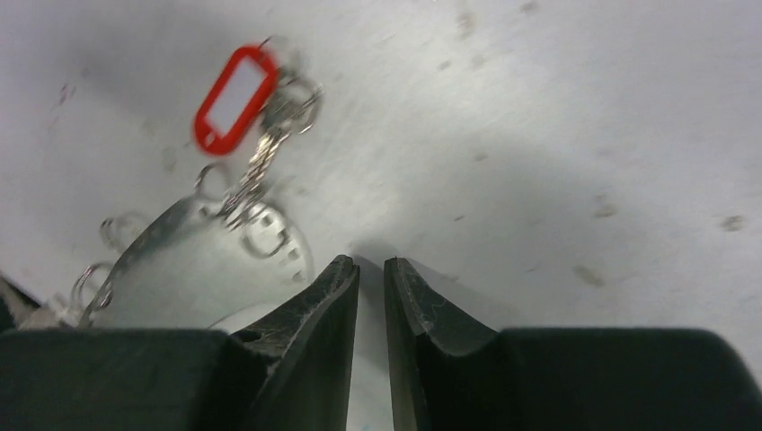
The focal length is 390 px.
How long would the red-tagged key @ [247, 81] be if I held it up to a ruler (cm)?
4.8
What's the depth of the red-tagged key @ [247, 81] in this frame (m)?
0.152
